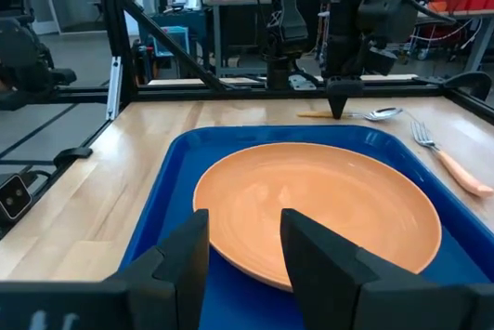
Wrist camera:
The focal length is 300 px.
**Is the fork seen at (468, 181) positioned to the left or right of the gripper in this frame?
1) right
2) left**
1

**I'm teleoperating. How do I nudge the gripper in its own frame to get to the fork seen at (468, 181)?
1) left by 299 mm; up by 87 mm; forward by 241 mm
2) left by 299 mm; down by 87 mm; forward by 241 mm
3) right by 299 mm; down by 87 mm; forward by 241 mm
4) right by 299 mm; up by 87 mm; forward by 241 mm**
3

